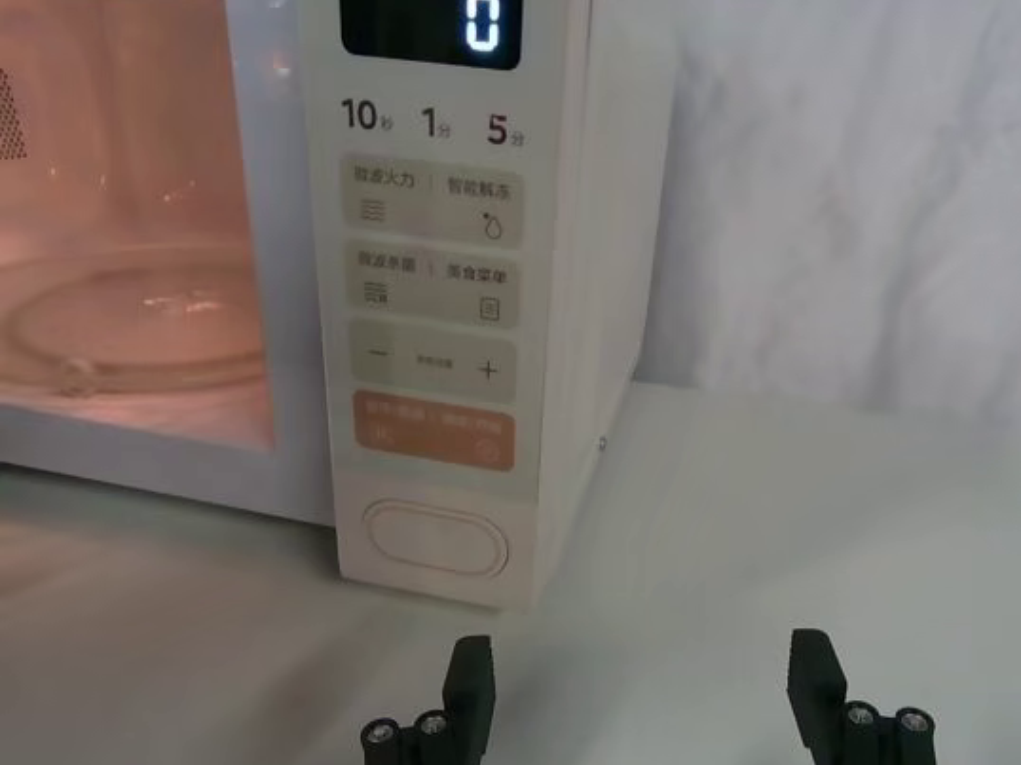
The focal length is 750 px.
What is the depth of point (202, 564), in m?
0.31
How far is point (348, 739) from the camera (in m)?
0.24
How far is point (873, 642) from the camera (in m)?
0.31
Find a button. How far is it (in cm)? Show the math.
Pixel: (439, 538)
Endpoints: (365, 524), (506, 552)
Apparent size = √((506 - 365)² + (552 - 524)²) = 144 px
True size ≈ 5.5 cm
Distance = focal length × true size / apparent size = 750 × 5.5 / 144 = 28.6 cm
